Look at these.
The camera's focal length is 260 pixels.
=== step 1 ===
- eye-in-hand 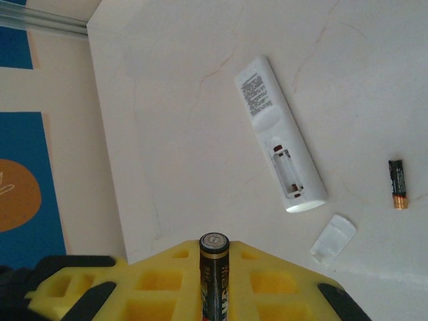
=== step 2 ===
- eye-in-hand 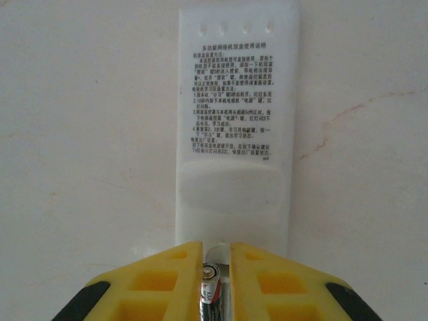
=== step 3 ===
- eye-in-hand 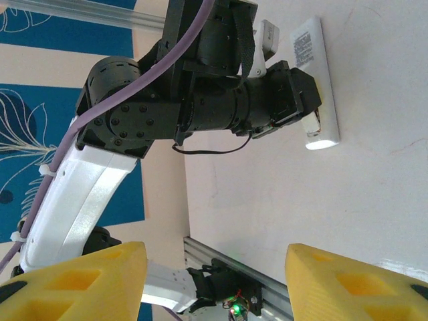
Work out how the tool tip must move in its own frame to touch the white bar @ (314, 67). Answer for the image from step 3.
Move 5.3 in right, 1.0 in up and 12.3 in forward.

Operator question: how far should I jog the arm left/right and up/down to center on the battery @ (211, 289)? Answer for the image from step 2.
Correction is 0.1 in left and 0.6 in down.

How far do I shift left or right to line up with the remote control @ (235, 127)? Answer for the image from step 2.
About 0.3 in right.

